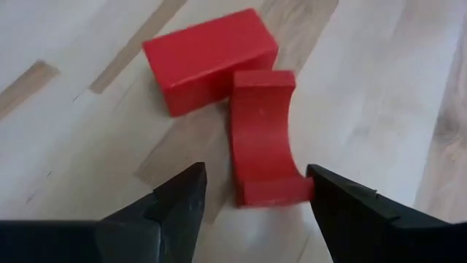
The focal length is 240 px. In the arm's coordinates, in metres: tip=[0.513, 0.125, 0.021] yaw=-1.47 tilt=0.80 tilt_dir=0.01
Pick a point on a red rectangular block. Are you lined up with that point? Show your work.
Red rectangular block: at (208, 59)
Going straight down, the gripper lands at: (258, 175)
Offset right in the picture ≈ -0.026 m
Offset up in the picture ≈ 0.049 m
Picture right, in the arm's axes = (cos(yaw), sin(yaw)) = (cos(-1.47), sin(-1.47)) = (0.101, -0.995)
Picture up, in the arm's axes = (-sin(yaw), cos(yaw)) = (0.995, 0.101)
Move = offset right × picture right + offset up × picture up = -0.026 × (0.101, -0.995) + 0.049 × (0.995, 0.101) = (0.046, 0.031) m
New position = tip + move = (0.513, 0.125) + (0.046, 0.031) = (0.559, 0.156) m
Distance to move = √(0.046² + 0.031²) = 0.055 m
Lined up (within 0.02 m)? 0.055 ≥ 0.02, so no
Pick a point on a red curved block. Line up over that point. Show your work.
Red curved block: at (263, 135)
Going straight down, the gripper lands at: (258, 175)
Offset right in the picture ≈ 0.003 m
Offset up in the picture ≈ 0.020 m
Picture right, in the arm's axes = (cos(yaw), sin(yaw)) = (cos(-1.47), sin(-1.47)) = (0.101, -0.995)
Picture up, in the arm's axes = (-sin(yaw), cos(yaw)) = (0.995, 0.101)
Move = offset right × picture right + offset up × picture up = 0.003 × (0.101, -0.995) + 0.020 × (0.995, 0.101) = (0.020, -0.001) m
New position = tip + move = (0.513, 0.125) + (0.020, -0.001) = (0.533, 0.124) m
Distance to move = √(0.020² + (-0.001)²) = 0.02002 m
Lined up already (within 0.02 m)? 0.02002 ≥ 0.02, so no
